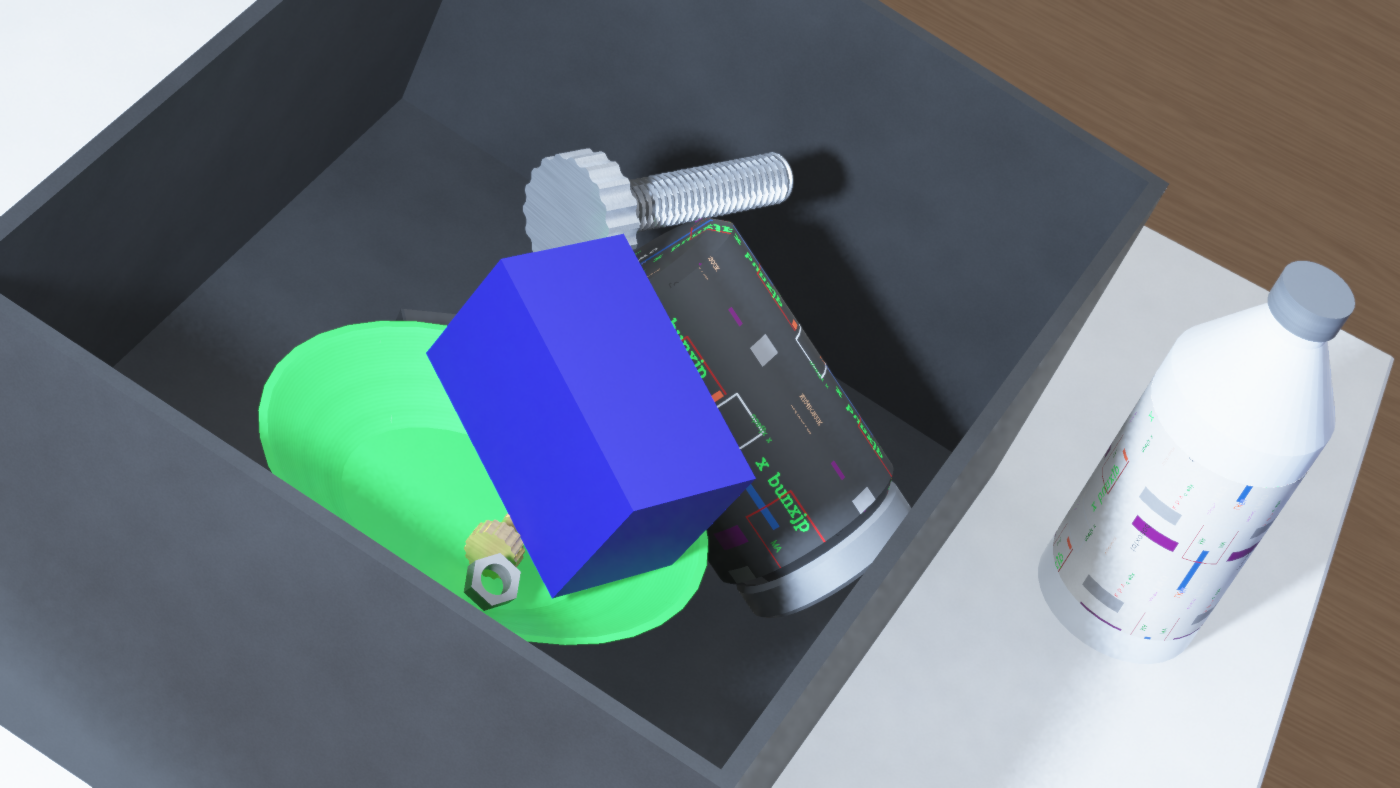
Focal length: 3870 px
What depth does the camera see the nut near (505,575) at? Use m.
1.29 m
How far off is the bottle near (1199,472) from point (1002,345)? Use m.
0.11 m
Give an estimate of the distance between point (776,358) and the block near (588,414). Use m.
0.16 m
